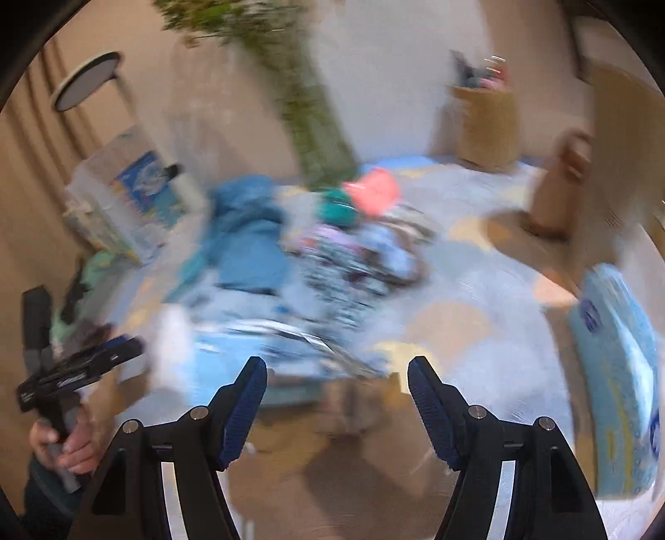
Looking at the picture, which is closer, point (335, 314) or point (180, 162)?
point (335, 314)

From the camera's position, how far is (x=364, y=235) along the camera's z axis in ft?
0.540

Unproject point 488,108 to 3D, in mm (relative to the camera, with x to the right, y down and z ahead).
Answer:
(174, -212, 195)

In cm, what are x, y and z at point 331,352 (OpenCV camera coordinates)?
(-0.3, 3.8, 16.2)

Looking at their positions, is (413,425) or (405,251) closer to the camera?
(413,425)

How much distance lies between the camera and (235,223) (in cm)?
20.0

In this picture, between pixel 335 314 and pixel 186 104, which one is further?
pixel 186 104

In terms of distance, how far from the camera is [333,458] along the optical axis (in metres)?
0.128

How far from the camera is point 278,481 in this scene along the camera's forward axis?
0.125 meters

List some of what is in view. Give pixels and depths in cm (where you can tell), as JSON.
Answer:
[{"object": "plant", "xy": [307, 112], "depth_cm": 29.3}, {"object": "clear bin", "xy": [124, 195]}, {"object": "light blue package", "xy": [615, 374]}, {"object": "desk lamp", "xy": [87, 79]}, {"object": "brown bag", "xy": [557, 195]}, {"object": "blue garment", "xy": [249, 245], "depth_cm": 20.4}]

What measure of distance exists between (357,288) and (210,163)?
488 millimetres

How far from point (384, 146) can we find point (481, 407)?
15.83 inches

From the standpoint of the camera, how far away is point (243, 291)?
20.5 cm

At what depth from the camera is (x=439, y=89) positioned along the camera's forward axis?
257mm

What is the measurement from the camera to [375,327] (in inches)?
7.05

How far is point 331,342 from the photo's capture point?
170 mm

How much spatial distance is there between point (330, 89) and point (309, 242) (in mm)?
272

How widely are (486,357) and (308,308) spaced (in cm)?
12.8
